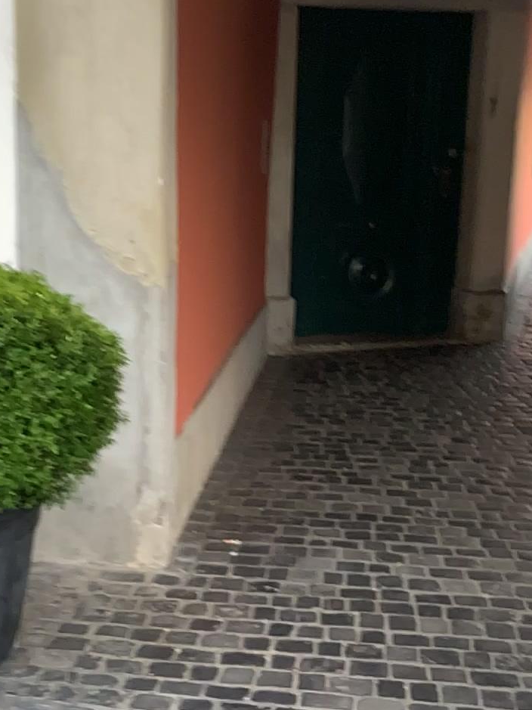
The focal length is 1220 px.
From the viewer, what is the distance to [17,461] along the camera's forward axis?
106 inches

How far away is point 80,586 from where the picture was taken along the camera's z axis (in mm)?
3527

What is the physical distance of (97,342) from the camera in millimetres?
2996

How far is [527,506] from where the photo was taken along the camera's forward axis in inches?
169

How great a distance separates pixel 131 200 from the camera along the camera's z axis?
3457mm

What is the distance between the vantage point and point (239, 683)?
298cm

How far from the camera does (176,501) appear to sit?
3.81 metres
